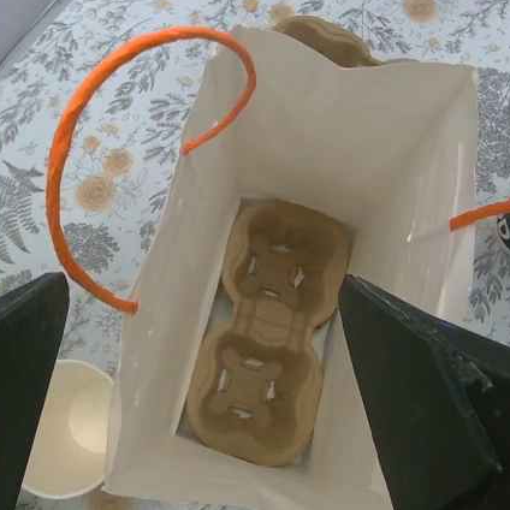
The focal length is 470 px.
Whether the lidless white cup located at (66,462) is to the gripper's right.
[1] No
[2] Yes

1

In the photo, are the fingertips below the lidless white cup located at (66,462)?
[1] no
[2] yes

1

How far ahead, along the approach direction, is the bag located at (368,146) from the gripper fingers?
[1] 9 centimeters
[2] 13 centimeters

2

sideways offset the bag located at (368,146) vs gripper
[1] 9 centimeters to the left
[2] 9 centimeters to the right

2

